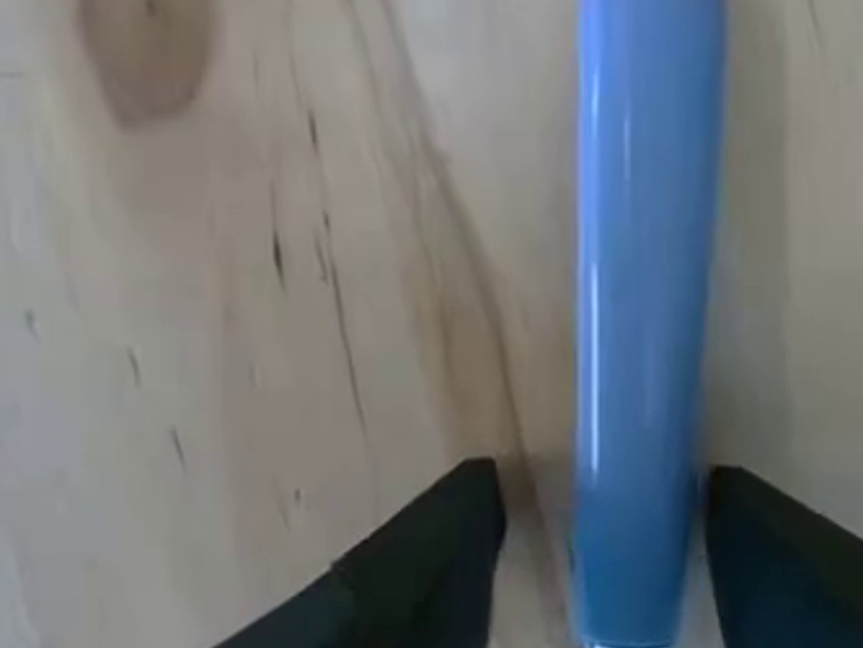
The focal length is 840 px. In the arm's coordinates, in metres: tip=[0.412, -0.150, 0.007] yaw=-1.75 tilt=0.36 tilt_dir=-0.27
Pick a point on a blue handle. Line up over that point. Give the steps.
Blue handle: pixel (639, 282)
Going straight down, the gripper lands at: (616, 511)
Error right in the image ≈ 0.001 m
Error up in the image ≈ 0.029 m
Image right, in the arm's axes = (cos(yaw), sin(yaw)) = (cos(-1.75), sin(-1.75)) = (-0.178, -0.984)
Image up, in the arm's axes = (-sin(yaw), cos(yaw)) = (0.984, -0.178)
Move = error right * image right + error up * image up = 0.001 * (-0.178, -0.984) + 0.029 * (0.984, -0.178) = (0.028, -0.006) m
Goal = tip + move = (0.412, -0.150) + (0.028, -0.006) = (0.440, -0.156) m
Length of the move = sqrt(0.028^2 + (-0.006)^2) = 0.029 m
Lined up before the move (within 0.02 m)? 0.029 >= 0.02, so no
